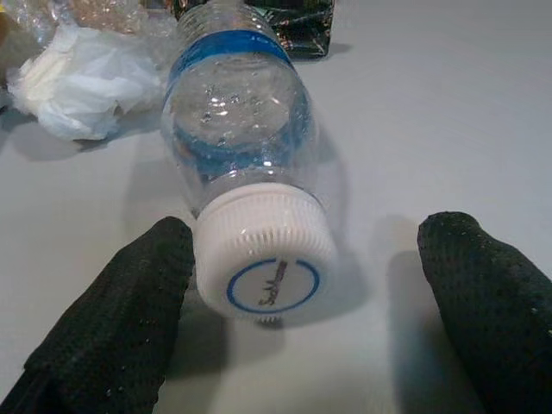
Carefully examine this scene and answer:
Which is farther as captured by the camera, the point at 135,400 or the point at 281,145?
the point at 281,145

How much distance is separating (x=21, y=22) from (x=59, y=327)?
0.198 meters

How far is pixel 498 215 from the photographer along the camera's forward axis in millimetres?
123

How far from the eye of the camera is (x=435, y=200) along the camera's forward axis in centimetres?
12.9

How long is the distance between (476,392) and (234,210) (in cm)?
7.2

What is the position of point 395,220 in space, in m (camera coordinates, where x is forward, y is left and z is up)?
(0.122, -0.040, -0.005)

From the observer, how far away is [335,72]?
0.212 metres

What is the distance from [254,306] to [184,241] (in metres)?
0.028

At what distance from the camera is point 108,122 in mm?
163

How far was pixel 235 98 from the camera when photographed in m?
0.099

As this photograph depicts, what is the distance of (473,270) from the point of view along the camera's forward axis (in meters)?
0.073

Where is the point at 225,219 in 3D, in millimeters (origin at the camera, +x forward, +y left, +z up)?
(69, 11, -2)

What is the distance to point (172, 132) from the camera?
0.104m

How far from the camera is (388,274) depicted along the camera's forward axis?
0.350 feet

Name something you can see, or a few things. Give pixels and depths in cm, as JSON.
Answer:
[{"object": "capped plastic bottle", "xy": [245, 199], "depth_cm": 7.0}]

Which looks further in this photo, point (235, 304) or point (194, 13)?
point (194, 13)

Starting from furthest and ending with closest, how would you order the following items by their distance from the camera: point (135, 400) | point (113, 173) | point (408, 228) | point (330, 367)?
1. point (113, 173)
2. point (408, 228)
3. point (330, 367)
4. point (135, 400)

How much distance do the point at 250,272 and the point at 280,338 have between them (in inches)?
1.34
